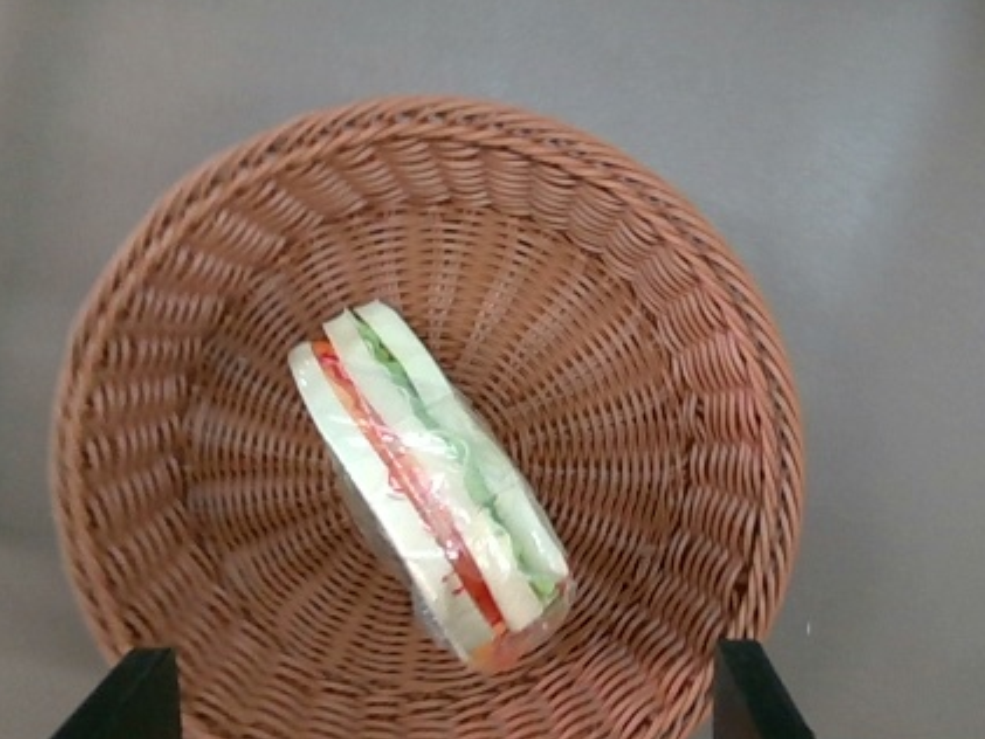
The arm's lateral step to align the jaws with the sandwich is 1.3 cm to the left.
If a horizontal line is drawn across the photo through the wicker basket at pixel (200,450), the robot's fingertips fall below it.
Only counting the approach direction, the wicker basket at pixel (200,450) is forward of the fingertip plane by 23.0 cm.
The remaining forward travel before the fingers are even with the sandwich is 14.6 cm.
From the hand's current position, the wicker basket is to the left.
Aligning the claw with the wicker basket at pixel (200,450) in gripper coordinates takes 12.1 cm to the left and 4.1 cm down.
